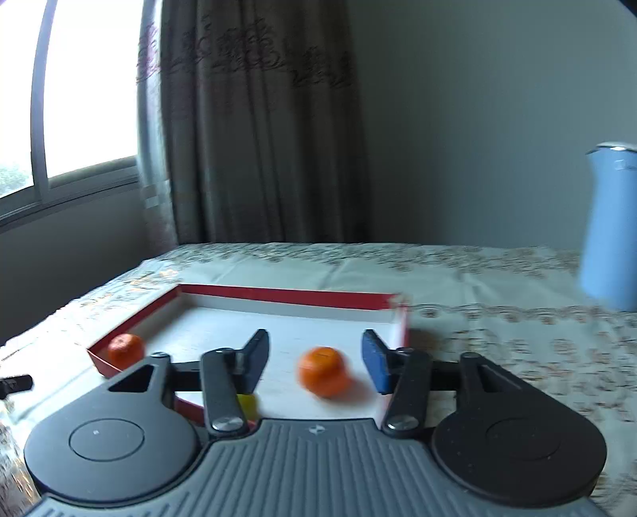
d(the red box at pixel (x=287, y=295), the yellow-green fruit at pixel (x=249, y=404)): 18 cm
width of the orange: 4 cm
